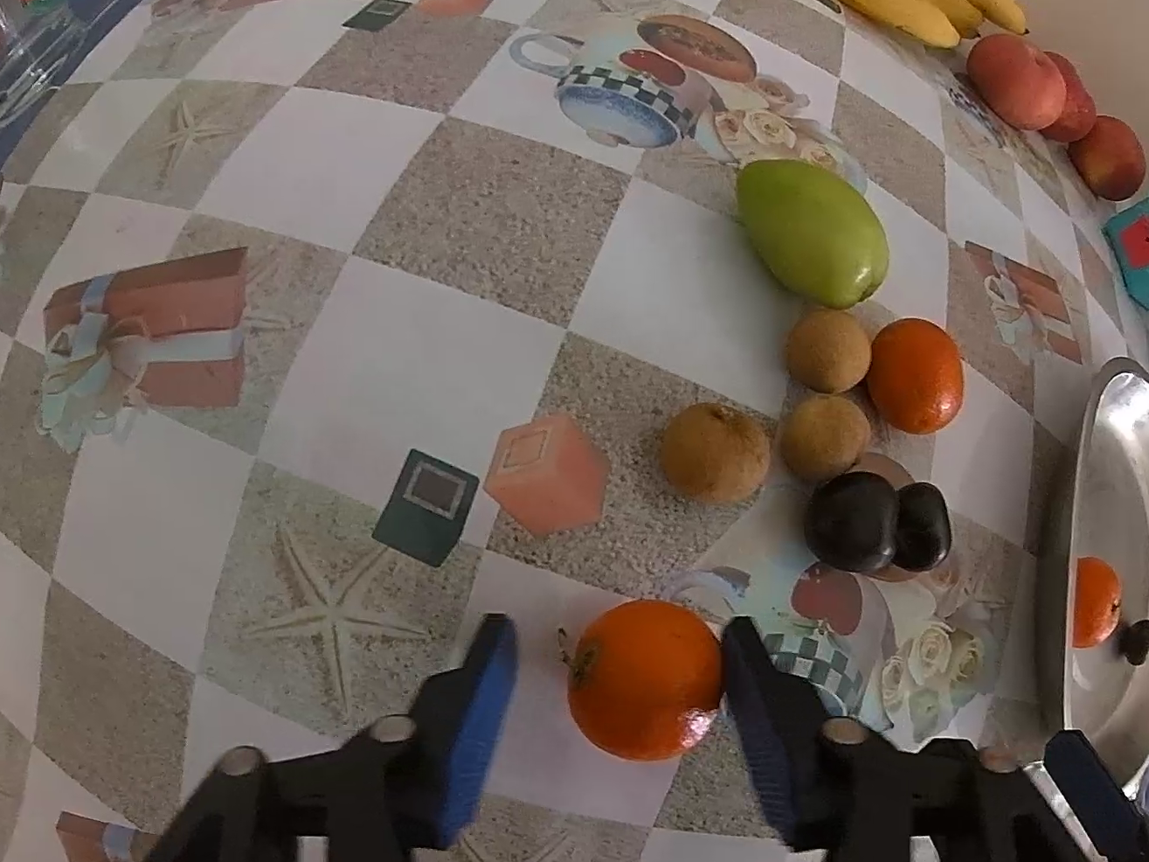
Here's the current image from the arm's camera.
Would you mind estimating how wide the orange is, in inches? 1.3 inches.
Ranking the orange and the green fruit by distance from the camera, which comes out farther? The green fruit.
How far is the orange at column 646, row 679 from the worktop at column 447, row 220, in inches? 5.1 inches.
